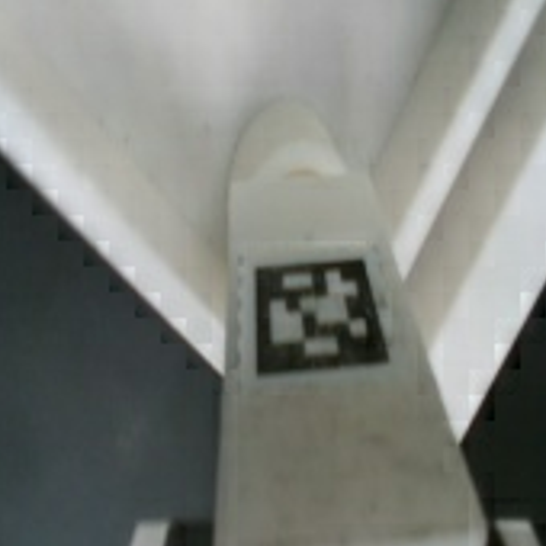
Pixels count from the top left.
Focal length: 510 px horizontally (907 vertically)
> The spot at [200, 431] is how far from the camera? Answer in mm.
164mm
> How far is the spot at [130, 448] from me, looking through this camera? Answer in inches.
6.3in
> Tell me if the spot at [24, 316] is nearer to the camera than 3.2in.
nope
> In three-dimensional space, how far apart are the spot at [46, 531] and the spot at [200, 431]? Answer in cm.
5.0cm
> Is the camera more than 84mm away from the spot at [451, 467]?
nope
